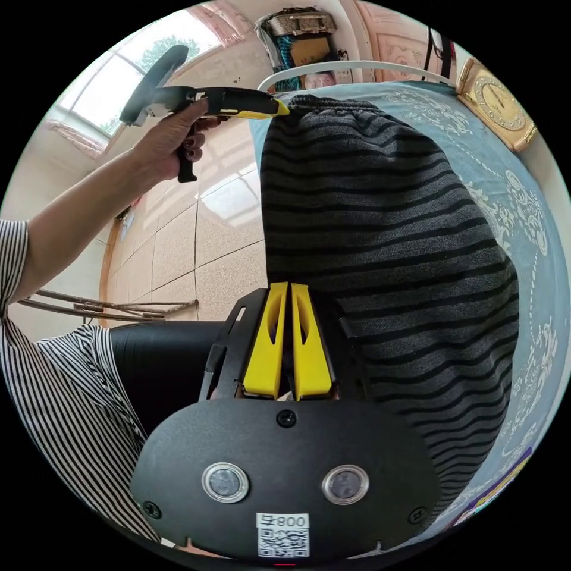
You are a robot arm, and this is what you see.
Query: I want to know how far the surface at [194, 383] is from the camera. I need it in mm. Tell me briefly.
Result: Looking through the camera, the surface at [194, 383] is about 229 mm away.
